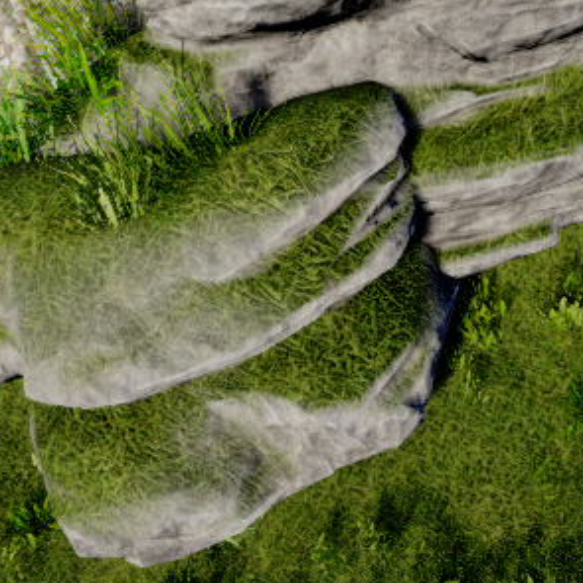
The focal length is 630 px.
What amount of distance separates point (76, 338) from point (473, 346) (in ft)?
12.3

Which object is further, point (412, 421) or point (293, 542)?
point (293, 542)

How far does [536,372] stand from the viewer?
585 centimetres

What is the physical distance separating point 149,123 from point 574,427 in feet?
14.5

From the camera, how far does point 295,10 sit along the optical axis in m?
4.38

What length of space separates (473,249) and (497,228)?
267 millimetres

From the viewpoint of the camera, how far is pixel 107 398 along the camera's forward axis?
414 centimetres

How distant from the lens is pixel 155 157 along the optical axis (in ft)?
14.5

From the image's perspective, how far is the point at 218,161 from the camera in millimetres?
4285

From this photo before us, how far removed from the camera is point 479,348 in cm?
608

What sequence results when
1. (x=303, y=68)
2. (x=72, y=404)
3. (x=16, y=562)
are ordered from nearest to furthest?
(x=72, y=404)
(x=303, y=68)
(x=16, y=562)

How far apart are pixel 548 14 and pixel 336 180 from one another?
1.99 meters

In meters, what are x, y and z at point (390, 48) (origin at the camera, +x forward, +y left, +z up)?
(4.78, -0.76, 1.82)

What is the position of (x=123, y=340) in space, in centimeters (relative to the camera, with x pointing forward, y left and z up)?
(406, 105, -32)

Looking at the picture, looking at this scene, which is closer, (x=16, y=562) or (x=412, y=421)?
(x=412, y=421)

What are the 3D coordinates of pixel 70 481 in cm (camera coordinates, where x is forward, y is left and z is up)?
(448, 154, -134)

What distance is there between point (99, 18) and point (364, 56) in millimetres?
2065

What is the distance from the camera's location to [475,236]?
535cm

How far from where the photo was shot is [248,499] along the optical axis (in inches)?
178

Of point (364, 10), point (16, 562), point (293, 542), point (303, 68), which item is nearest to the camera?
point (364, 10)

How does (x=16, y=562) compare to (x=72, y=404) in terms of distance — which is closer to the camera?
(x=72, y=404)

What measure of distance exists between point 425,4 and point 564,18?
40.0 inches

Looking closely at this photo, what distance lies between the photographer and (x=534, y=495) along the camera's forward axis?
17.2ft
